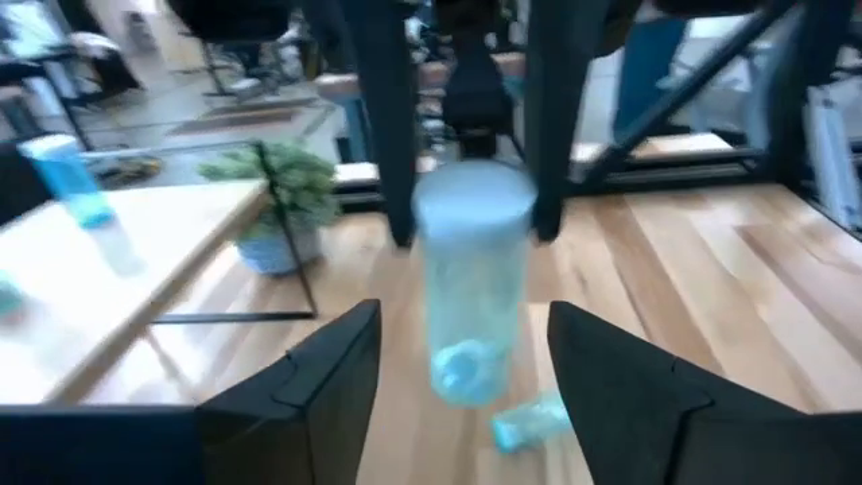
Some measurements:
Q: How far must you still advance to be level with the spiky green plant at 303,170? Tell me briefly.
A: The spiky green plant at 303,170: 0.359 m.
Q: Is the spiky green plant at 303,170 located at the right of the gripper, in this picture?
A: No
